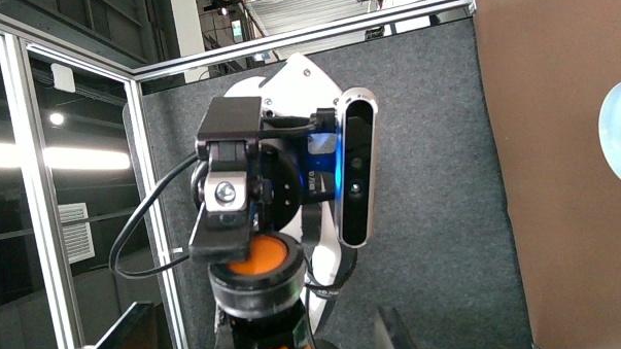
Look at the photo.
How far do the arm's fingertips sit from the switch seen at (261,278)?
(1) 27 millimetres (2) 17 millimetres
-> (1) 27 millimetres
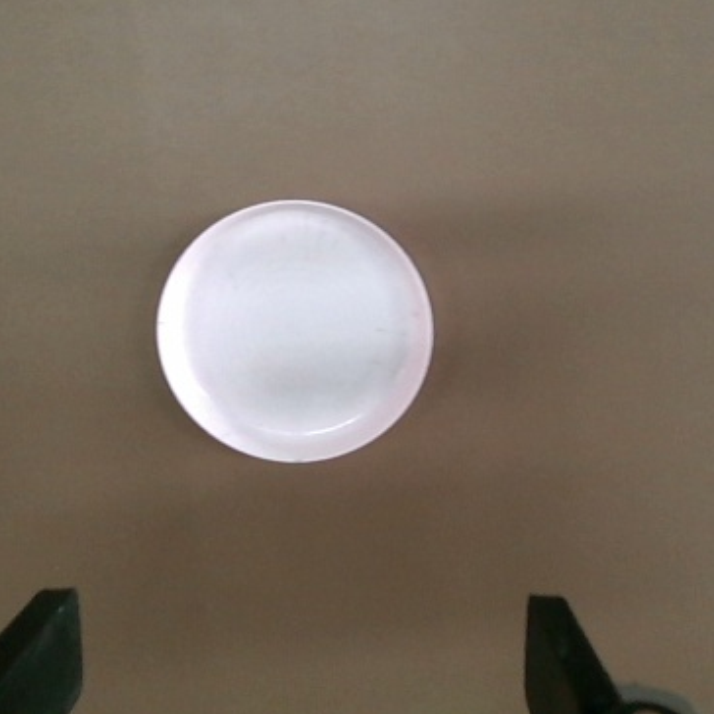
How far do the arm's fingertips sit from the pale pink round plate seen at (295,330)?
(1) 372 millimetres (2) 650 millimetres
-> (1) 372 millimetres
